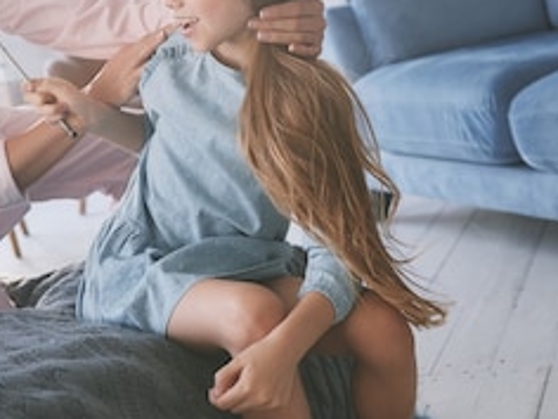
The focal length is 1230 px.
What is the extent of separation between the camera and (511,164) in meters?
2.69

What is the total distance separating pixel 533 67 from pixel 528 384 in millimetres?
925

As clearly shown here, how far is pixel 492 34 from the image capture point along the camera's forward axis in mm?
3334

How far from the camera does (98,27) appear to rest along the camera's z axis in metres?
1.90

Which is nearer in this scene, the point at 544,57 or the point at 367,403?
the point at 367,403

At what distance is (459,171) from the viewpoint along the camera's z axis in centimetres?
285

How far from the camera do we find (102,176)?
2.14 m

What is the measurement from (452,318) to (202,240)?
1.04m

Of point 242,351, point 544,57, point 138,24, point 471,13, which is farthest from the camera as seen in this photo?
point 471,13

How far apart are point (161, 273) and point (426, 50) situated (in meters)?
1.96

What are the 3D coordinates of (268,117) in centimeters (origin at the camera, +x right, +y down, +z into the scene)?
(-1, -10, 138)

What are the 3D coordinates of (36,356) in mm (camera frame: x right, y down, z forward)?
(-260, 156, 1347)

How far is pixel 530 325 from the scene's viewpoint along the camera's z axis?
2273 millimetres

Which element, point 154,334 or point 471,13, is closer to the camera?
point 154,334

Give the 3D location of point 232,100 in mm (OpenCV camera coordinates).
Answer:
(-54, -127, 1436)

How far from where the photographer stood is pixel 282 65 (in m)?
1.40

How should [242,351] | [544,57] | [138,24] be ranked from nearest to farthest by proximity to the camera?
[242,351], [138,24], [544,57]

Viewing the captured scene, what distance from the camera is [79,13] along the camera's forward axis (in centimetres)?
192

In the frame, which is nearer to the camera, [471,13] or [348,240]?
[348,240]

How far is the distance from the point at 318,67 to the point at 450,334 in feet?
3.32

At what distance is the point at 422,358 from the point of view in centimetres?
222

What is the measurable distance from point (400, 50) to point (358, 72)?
144 millimetres

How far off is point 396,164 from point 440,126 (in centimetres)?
34
